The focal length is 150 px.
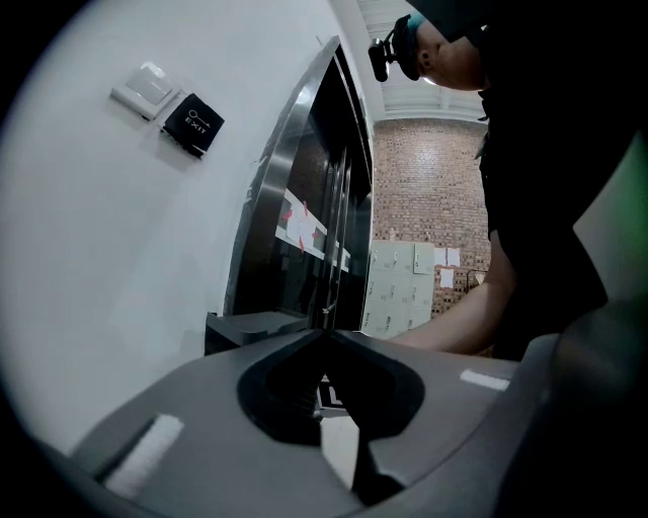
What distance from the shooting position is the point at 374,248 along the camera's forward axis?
217.1 cm
